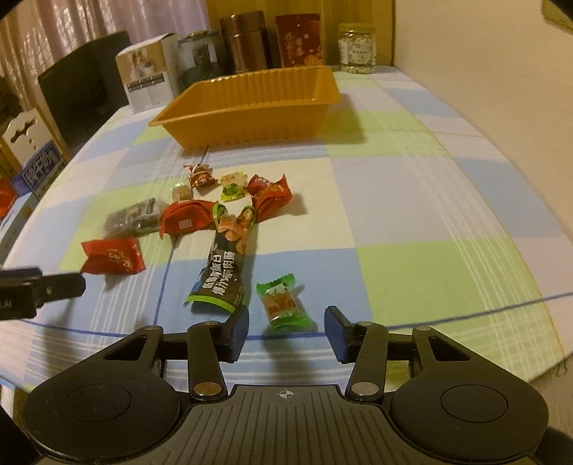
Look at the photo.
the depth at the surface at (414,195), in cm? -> 25.8cm.
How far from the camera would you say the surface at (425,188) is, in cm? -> 26.5cm.
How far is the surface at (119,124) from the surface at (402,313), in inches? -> 28.5in.
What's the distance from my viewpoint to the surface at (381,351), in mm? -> 75mm.
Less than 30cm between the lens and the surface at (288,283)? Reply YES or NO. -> YES.
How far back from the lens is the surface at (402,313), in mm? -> 180mm.
